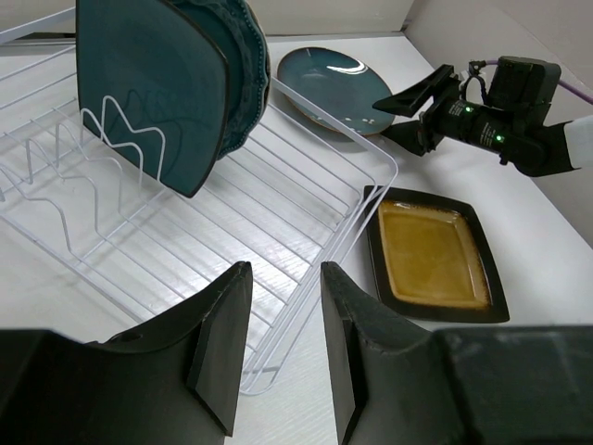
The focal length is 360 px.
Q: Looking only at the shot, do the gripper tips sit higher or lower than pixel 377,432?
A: higher
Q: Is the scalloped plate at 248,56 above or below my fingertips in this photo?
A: above
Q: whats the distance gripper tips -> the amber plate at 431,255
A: 40.4 centimeters
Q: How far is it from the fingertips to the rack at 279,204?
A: 33.6 centimeters
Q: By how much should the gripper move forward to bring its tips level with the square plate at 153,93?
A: 24.4 centimeters
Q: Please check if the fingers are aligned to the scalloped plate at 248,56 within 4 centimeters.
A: no
